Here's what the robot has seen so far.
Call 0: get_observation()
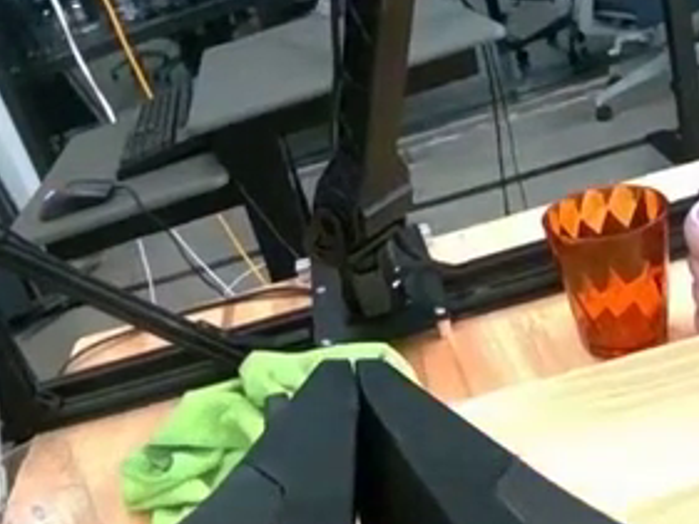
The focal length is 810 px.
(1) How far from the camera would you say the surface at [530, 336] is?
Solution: 0.698 meters
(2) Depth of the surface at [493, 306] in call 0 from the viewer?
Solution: 0.757 meters
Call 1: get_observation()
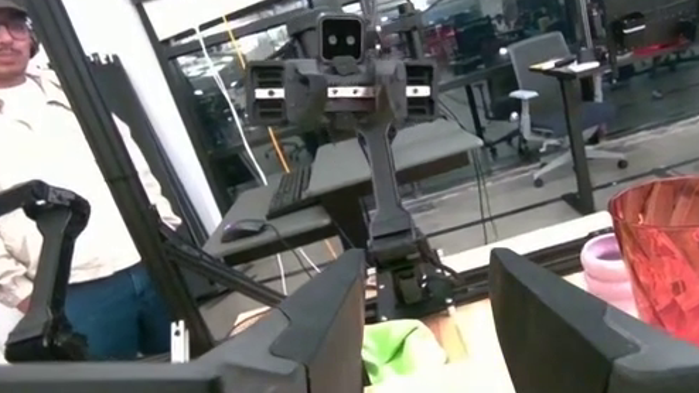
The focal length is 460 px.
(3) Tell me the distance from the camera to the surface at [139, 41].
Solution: 3.618 meters
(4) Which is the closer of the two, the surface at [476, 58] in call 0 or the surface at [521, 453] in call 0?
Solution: The surface at [521, 453] in call 0
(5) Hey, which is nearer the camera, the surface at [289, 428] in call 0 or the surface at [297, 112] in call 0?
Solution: The surface at [289, 428] in call 0
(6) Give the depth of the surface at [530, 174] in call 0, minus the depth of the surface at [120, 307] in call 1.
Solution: 1.981 meters
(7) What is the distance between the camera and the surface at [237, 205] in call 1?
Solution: 1.610 meters
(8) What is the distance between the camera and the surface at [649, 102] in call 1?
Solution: 3.509 meters
